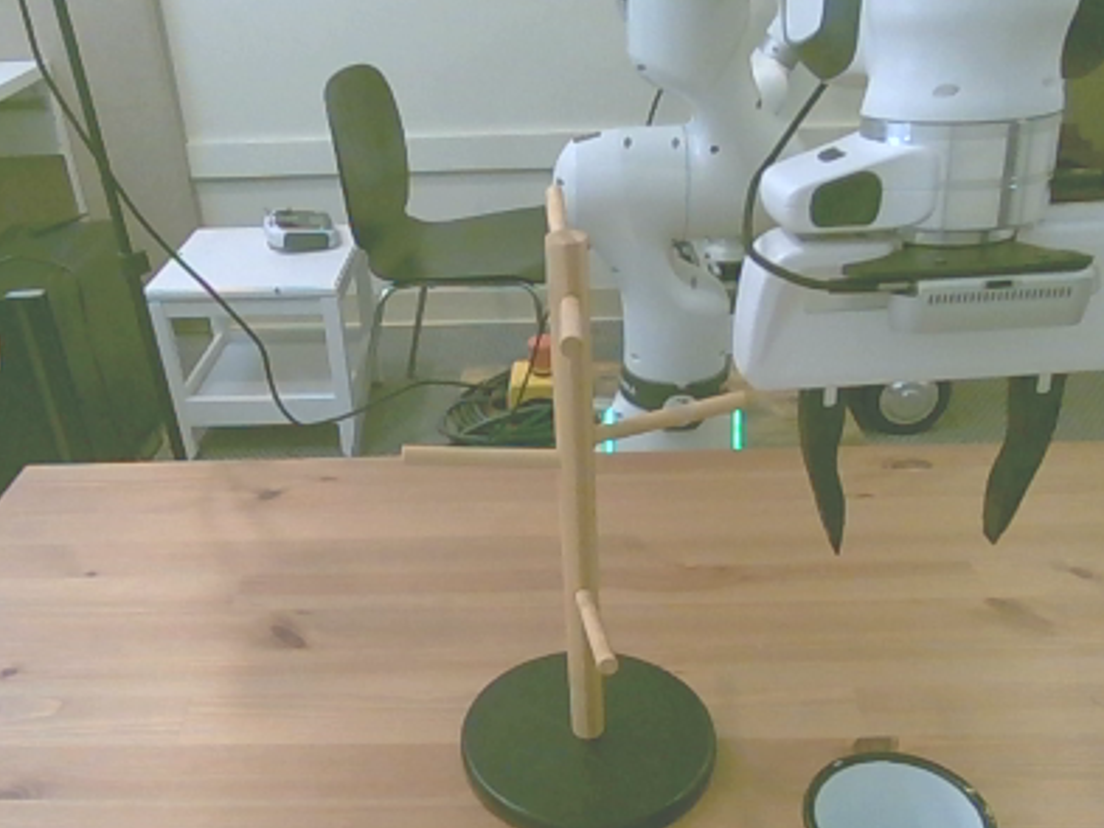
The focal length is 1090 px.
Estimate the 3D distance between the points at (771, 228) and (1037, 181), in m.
0.117
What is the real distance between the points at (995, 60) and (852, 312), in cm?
12.1
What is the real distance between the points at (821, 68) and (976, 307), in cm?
14.4
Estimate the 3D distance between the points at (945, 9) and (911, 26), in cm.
1.6
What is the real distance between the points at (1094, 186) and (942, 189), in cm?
9.1
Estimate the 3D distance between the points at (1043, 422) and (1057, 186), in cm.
11.7
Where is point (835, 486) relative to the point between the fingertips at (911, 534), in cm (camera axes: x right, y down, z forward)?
-4.9, -2.5, -2.5
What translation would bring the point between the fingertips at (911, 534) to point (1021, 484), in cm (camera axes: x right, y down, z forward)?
4.8, -2.7, -2.6
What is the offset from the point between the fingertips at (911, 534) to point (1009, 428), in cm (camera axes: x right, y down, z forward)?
3.6, -5.5, -4.0
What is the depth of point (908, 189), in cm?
48.0
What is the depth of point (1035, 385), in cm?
54.8
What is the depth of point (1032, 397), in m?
0.551
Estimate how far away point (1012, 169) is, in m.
0.470
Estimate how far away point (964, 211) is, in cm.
47.9
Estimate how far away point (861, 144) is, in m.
0.506
